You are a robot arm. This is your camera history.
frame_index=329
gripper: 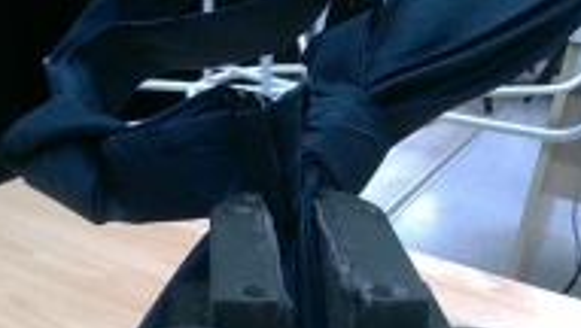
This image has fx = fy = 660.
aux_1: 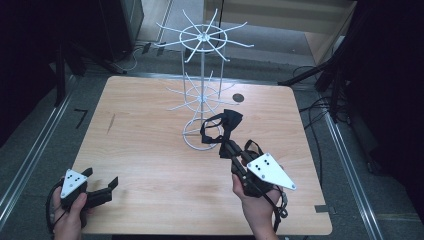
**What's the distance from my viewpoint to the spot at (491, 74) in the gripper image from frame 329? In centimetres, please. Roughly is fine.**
13

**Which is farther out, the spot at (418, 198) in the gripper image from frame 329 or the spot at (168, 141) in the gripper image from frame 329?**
spot at (418, 198) in the gripper image from frame 329

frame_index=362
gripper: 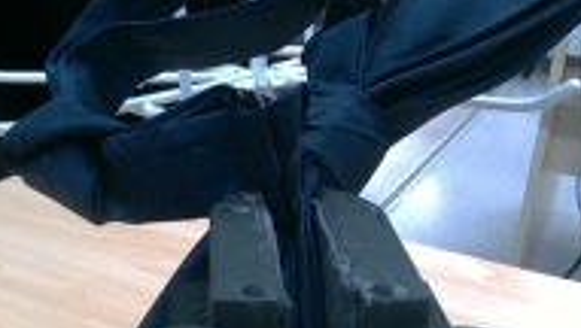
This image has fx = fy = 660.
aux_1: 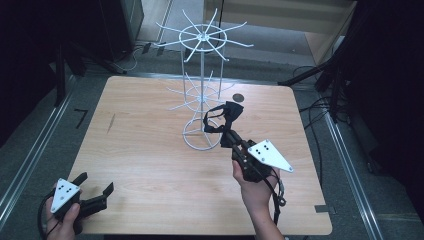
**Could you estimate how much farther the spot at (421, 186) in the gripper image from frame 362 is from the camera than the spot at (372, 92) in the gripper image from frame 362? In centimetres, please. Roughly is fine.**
207

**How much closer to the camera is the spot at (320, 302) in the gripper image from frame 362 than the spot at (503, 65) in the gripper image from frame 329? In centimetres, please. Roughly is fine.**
3

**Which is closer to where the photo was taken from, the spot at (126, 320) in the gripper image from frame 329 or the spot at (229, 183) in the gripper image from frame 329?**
spot at (229, 183) in the gripper image from frame 329

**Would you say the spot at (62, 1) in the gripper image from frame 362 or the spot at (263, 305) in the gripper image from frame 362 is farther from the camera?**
spot at (62, 1) in the gripper image from frame 362

